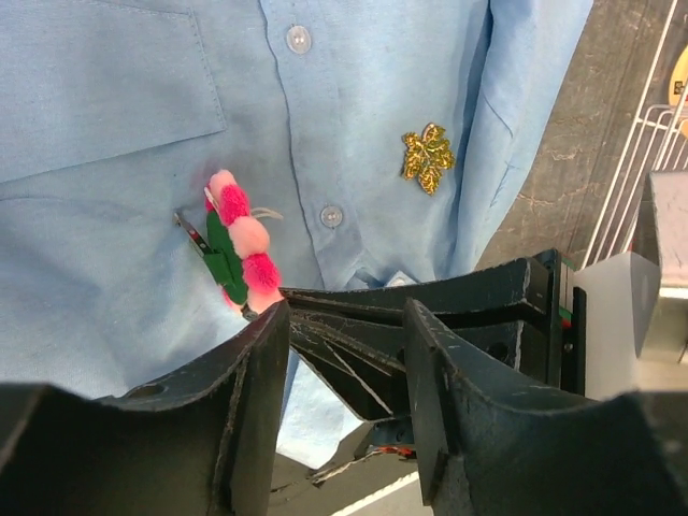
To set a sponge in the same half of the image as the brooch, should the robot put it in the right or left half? left
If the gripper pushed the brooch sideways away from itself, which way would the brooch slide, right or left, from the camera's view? left
